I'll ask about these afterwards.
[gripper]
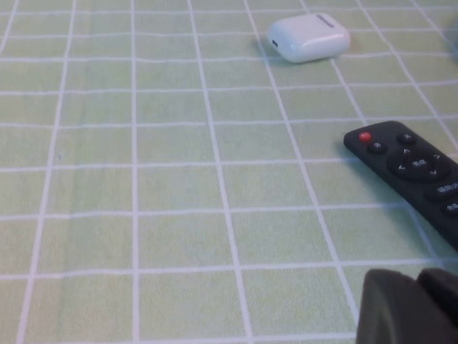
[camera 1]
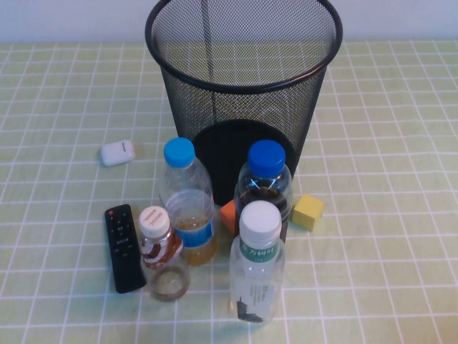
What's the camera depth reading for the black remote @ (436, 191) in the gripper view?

29.8 cm

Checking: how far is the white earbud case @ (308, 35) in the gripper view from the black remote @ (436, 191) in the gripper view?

16.6 cm

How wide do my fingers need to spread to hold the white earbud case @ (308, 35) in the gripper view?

5.3 cm

